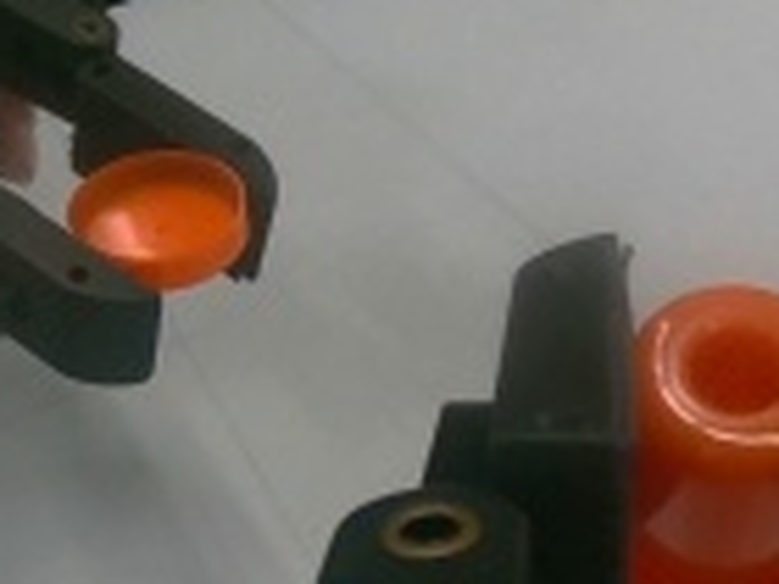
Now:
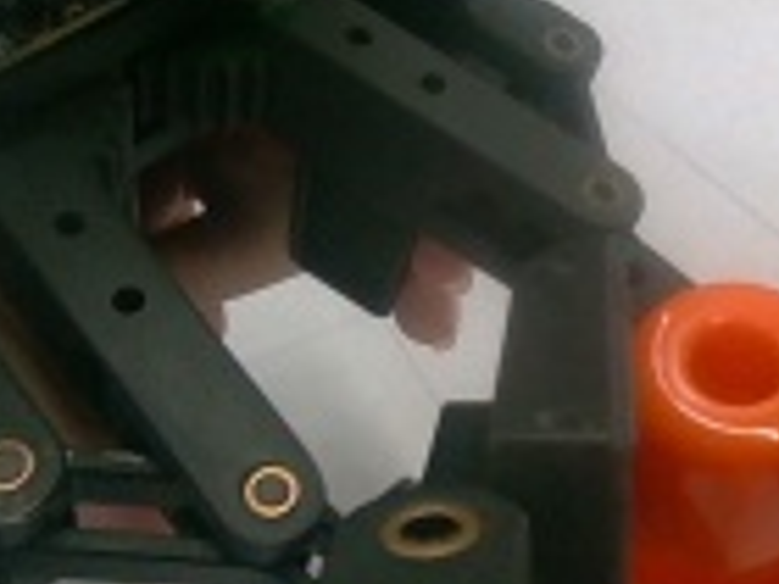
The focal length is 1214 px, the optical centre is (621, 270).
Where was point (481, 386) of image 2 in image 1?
[263, 407]
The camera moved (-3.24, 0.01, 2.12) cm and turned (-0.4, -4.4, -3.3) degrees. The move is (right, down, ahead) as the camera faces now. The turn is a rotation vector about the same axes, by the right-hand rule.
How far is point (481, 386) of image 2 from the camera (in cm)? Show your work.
In image 1: (263, 407)
Lens distortion: small
With the camera's turn undone = (263, 407) rotated by (0.4, 4.4, 3.3) degrees = (356, 378)
Shift in x = 356 - 481 = -125 px
Pixels from centre = 356 - 621 = -265 px
Depth = (focal length * move right - pixels from centre * move ahead) / shift = (1214 * (-3.24) - (-265) * 2.12) / (-125) = (-3933.36 - (-561.8)) / (-125) = -3371.56 / (-125) = 27.0 cm
